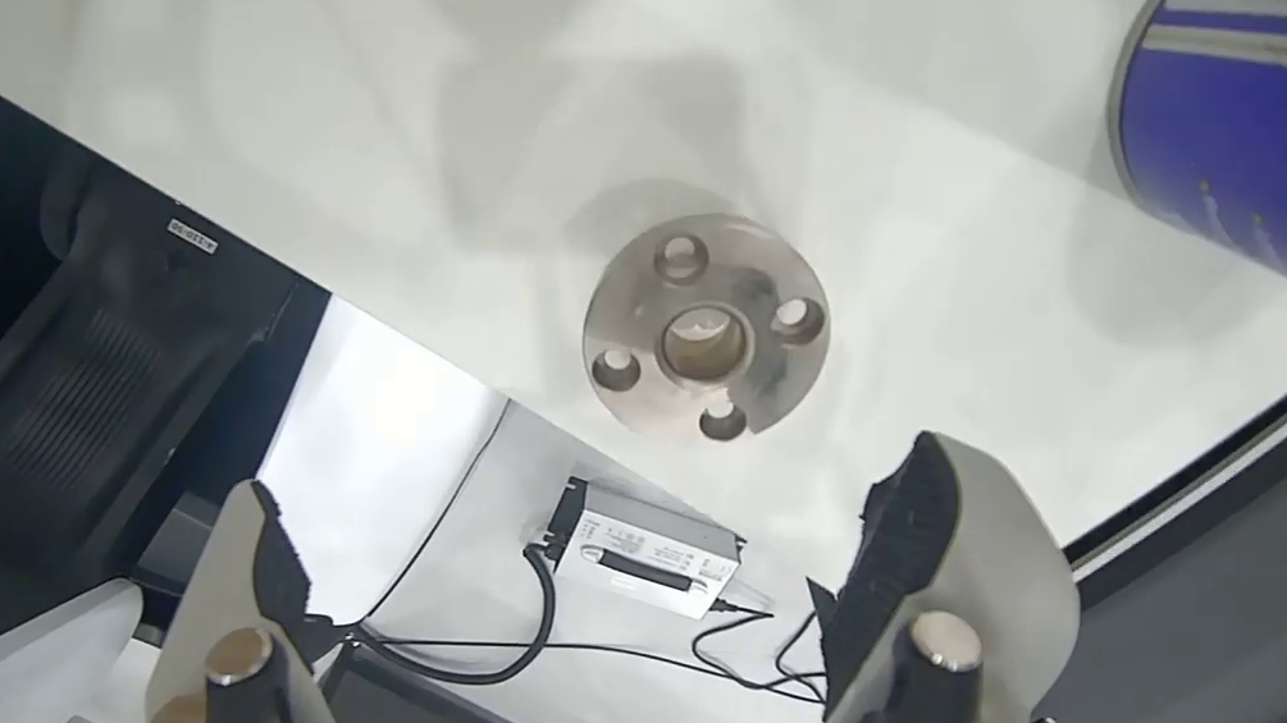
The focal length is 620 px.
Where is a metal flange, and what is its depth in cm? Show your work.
Location: (638, 312)
Endpoints: (589, 304), (827, 350)
Apparent size = sqrt((827 - 589)^2 + (350 - 304)^2) = 242 px
Physical size: about 5.5 cm
Depth = focal length * physical size / apparent size = 620 * 5.5 / 242 = 14.1 cm
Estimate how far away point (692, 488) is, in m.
0.193
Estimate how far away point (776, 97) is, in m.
0.129
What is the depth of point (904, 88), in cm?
12.5
